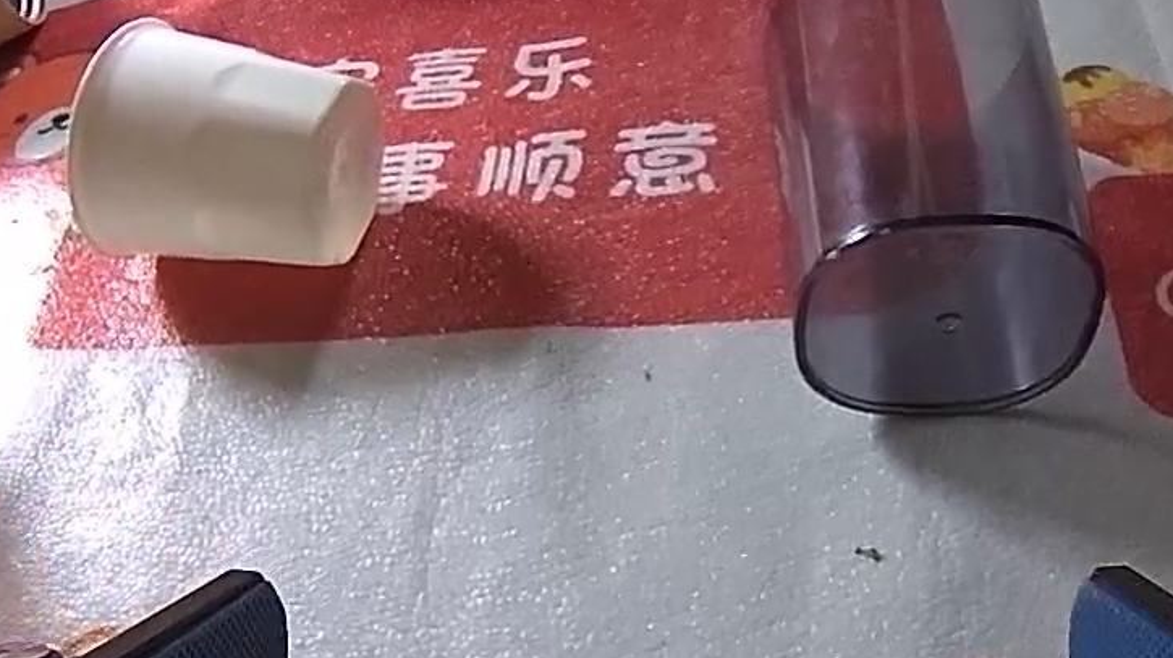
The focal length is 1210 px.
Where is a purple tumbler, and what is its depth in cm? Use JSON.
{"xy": [939, 212], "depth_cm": 21.1}
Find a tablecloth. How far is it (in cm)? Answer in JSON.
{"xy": [573, 539], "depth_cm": 24.4}
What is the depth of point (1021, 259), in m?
0.218
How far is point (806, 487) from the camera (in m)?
0.246
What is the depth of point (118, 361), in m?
0.291
